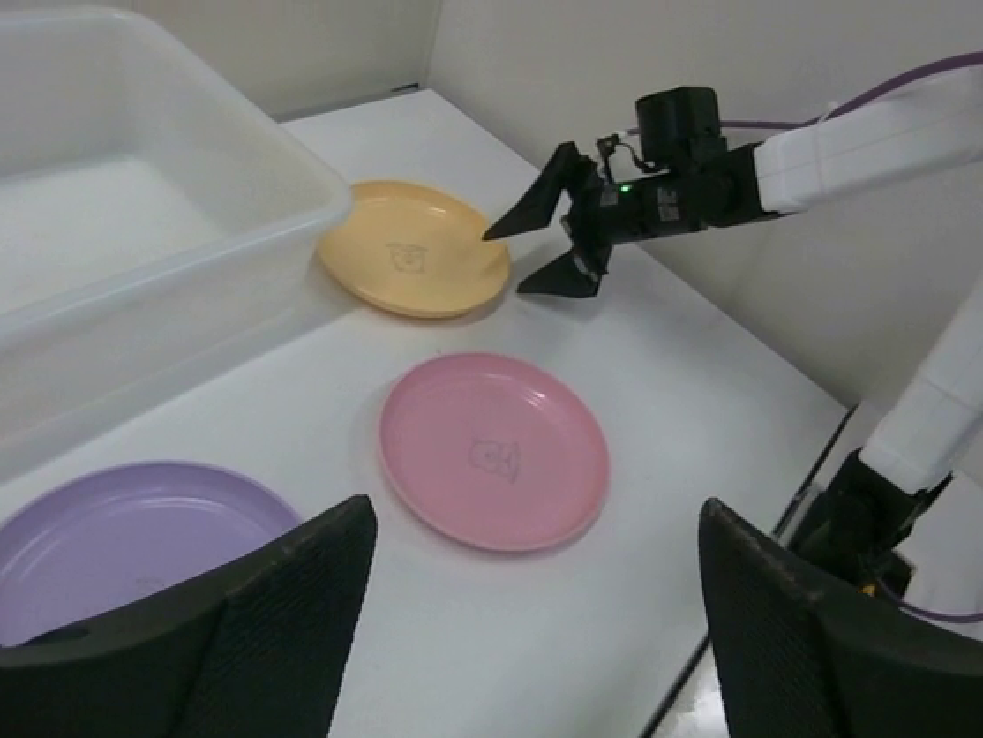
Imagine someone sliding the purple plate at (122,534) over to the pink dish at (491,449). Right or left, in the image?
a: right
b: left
a
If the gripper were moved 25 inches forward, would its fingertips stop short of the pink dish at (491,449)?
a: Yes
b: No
b
